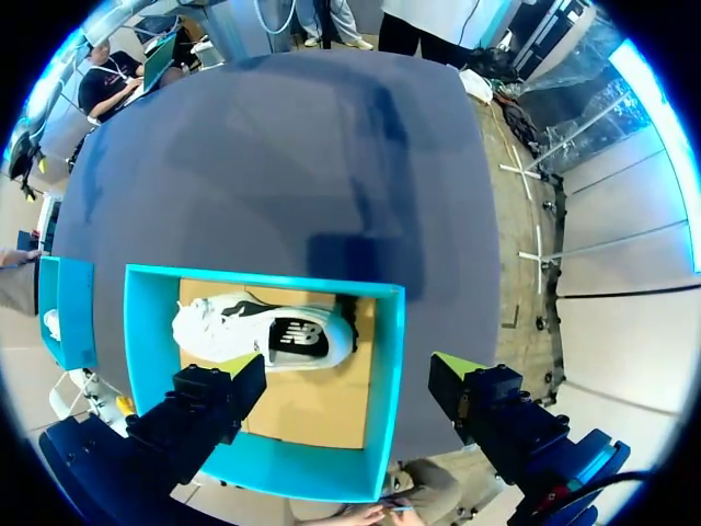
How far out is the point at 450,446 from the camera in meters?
0.331

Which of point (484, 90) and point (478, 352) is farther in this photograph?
point (484, 90)

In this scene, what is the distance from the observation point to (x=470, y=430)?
61 millimetres

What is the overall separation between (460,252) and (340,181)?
0.244 meters

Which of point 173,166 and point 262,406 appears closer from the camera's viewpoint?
point 262,406

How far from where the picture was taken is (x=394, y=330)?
0.739 feet

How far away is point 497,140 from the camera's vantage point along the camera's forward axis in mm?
1268

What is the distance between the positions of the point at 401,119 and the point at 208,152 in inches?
16.25

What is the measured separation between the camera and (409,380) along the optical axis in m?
0.347

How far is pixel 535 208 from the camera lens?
1.224 metres

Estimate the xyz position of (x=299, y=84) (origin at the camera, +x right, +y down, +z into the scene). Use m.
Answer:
(-0.115, -0.428, 0.409)

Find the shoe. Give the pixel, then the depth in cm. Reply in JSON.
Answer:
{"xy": [268, 334], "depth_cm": 24.4}

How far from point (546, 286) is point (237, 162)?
180.3 cm

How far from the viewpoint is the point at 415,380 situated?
1.138ft

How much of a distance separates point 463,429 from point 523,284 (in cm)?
152.9

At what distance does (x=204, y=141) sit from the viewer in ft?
1.270

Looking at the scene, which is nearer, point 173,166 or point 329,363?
point 329,363

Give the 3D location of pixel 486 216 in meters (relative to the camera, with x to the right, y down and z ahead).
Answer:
(0.267, -0.100, 0.384)

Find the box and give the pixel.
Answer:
[386,362]
